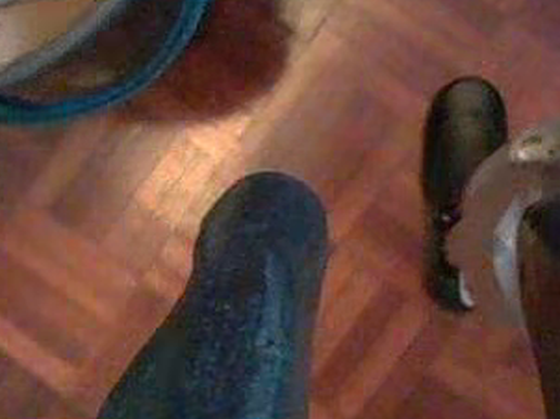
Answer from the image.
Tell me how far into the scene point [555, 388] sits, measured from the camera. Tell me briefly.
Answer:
The range from the camera to point [555, 388] is 0.088m.
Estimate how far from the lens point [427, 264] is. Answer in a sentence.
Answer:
From the look of it, point [427, 264] is 0.655m from the camera.
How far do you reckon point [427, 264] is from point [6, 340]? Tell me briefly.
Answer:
The Euclidean distance from point [427, 264] to point [6, 340] measures 0.396m.
